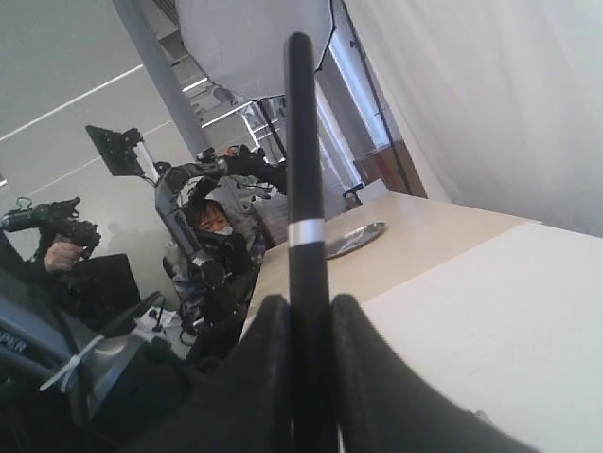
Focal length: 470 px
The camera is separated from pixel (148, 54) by 334 cm.
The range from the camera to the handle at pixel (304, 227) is 11 cm.
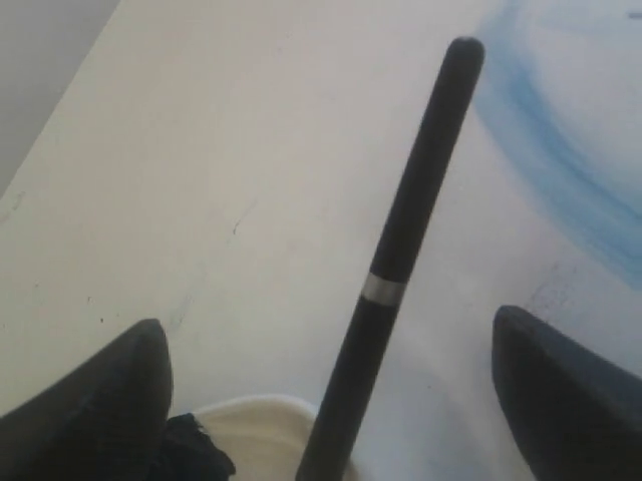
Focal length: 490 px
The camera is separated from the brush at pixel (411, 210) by 11 cm.
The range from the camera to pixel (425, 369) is 15 cm.
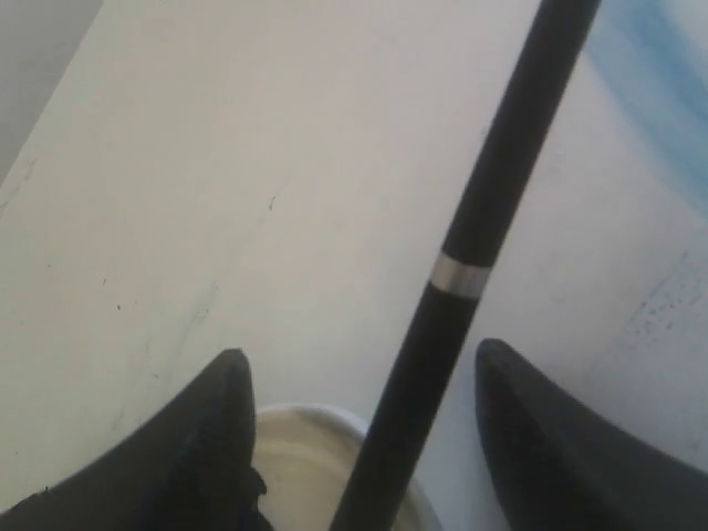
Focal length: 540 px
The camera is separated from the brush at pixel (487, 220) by 9 cm.
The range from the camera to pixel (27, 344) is 32 cm.
